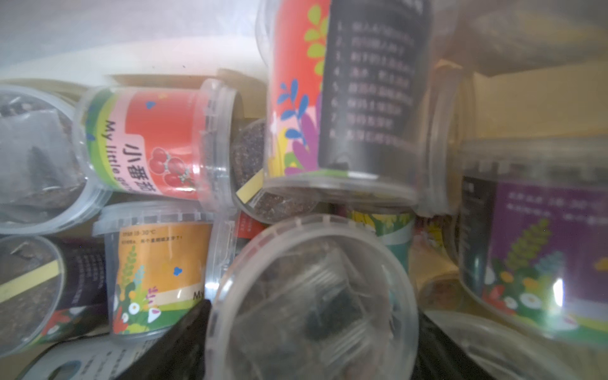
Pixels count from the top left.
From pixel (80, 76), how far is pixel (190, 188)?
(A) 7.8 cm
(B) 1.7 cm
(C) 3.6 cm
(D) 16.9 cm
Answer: (A)
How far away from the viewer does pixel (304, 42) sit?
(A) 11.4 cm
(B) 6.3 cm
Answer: (B)
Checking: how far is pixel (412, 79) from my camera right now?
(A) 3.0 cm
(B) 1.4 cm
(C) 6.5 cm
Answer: (C)
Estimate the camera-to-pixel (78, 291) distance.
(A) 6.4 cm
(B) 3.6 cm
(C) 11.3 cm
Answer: (C)
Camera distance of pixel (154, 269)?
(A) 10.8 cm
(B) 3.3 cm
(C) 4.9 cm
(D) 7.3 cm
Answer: (A)
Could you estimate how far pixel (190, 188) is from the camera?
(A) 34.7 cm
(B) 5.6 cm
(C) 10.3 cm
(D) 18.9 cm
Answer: (C)
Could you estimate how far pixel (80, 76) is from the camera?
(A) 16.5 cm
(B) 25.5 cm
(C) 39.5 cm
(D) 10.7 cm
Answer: (D)
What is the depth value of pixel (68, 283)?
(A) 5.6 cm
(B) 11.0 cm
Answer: (B)
